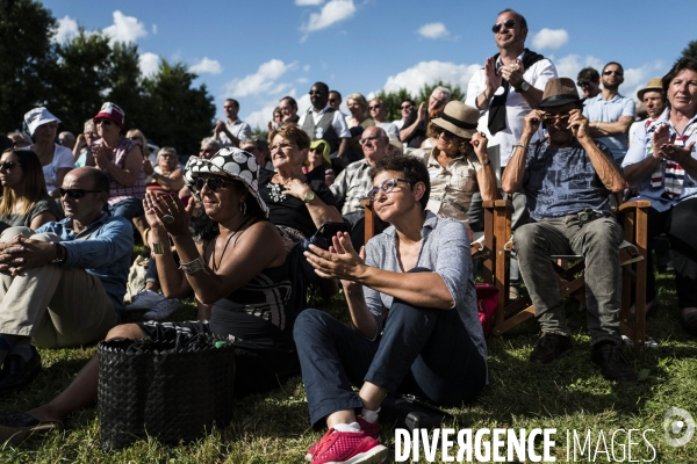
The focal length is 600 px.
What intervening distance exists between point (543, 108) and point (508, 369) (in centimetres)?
198

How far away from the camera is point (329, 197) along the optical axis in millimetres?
5484

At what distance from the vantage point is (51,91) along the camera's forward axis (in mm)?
25797

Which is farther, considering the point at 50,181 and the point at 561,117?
the point at 50,181

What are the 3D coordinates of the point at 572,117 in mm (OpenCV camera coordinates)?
(1594, -816, 4270)

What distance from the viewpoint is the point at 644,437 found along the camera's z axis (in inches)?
109

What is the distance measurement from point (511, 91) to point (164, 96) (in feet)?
111

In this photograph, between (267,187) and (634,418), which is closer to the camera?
(634,418)

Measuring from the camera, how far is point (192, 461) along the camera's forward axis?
8.53ft

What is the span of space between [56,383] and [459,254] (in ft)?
8.65

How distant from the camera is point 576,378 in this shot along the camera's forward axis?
361 centimetres

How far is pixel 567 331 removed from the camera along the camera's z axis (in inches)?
159

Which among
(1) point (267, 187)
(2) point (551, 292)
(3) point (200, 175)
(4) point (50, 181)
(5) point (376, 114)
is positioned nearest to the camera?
(3) point (200, 175)

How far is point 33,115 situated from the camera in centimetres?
767

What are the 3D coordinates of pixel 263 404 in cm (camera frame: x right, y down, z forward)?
(-46, 94, 325)

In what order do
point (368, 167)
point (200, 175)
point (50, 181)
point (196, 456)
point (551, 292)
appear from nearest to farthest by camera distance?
point (196, 456), point (200, 175), point (551, 292), point (368, 167), point (50, 181)

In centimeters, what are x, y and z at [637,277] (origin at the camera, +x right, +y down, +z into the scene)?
(204, 32, 424)

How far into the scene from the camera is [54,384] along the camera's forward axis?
371 centimetres

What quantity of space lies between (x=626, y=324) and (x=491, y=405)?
5.11 feet

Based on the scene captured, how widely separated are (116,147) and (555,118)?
468 centimetres

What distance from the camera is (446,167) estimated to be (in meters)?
5.23

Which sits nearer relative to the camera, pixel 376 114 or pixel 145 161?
pixel 145 161

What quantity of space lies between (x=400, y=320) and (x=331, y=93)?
25.7ft
